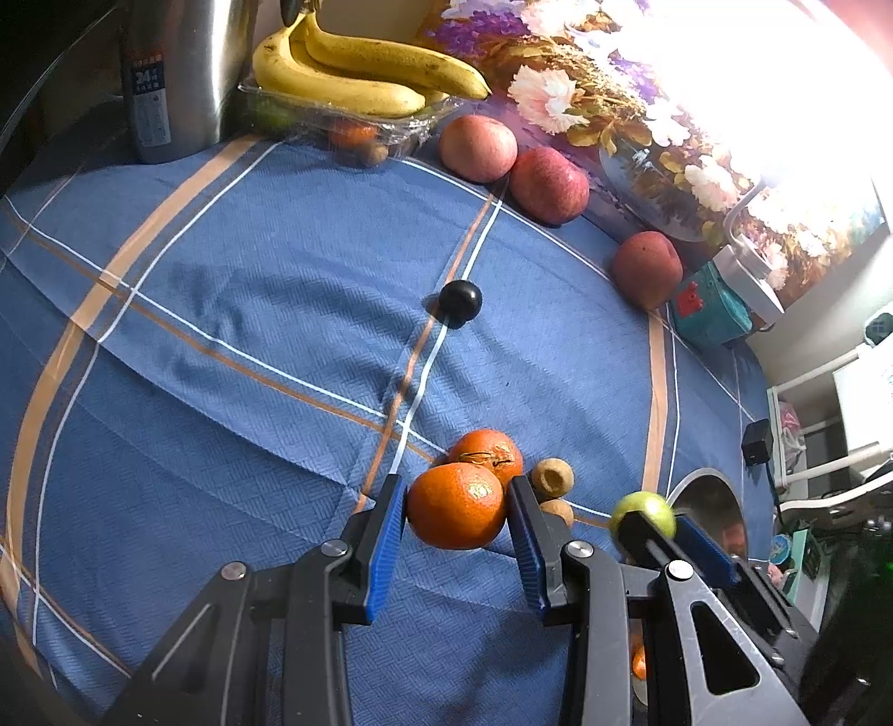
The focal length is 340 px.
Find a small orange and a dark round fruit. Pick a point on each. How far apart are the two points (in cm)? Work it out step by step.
Small orange: pixel (454, 505), depth ≈ 10.6 cm
Dark round fruit: pixel (460, 298), depth ≈ 20.9 cm
Offset across the image ≈ 9.5 cm
Depth offset = 20.9 - 10.6 = 10.3 cm
Straight-line distance = √(offset across the image² + depth offset²) = √(9.5² + 10.3²) = 14.0 cm
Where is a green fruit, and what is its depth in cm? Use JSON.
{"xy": [643, 500], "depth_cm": 15.2}
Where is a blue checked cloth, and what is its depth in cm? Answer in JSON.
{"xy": [224, 356], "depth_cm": 15.8}
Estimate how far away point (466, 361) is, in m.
0.214
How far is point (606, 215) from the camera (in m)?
0.329
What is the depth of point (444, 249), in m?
0.237
